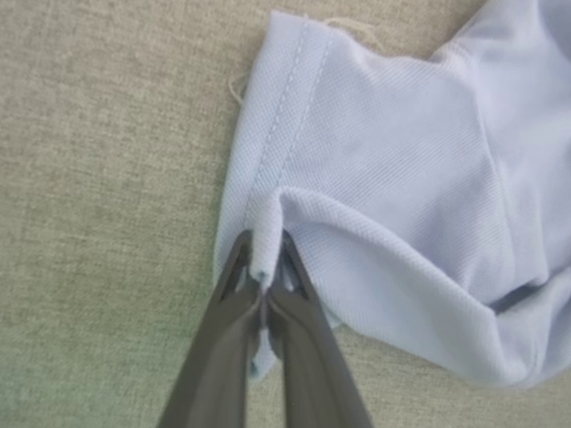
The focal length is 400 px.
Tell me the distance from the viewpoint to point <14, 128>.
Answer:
9.3 cm
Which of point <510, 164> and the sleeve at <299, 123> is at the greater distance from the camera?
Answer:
point <510, 164>
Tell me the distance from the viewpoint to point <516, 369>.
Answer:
12.5 cm
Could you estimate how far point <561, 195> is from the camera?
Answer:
15.3 cm
